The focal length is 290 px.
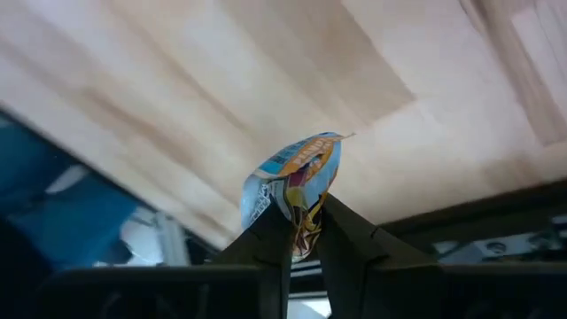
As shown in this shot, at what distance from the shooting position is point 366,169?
182mm

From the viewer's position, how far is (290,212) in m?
0.083

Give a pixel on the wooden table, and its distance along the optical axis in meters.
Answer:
[267,81], 0.156 meters

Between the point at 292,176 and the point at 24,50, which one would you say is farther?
the point at 24,50

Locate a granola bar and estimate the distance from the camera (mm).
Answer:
(297,187), 82 mm

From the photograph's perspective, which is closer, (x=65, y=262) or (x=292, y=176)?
(x=292, y=176)

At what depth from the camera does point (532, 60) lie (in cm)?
11.4

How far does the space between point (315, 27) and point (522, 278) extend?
0.119m

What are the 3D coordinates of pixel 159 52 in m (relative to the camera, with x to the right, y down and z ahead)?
(-0.069, -0.060, 0.162)

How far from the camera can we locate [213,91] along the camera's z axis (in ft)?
0.563

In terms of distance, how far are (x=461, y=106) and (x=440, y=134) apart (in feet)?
0.060

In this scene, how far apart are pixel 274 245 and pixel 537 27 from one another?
125 mm

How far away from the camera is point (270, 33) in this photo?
0.447 ft

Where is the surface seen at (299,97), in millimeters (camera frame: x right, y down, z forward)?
(10, -34, 157)

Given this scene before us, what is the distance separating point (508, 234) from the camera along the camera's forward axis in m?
0.152

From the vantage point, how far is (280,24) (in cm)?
13.2

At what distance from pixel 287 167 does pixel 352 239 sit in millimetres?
31

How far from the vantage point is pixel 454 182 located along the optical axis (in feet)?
0.557

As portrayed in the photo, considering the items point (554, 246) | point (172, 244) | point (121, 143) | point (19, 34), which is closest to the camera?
point (554, 246)
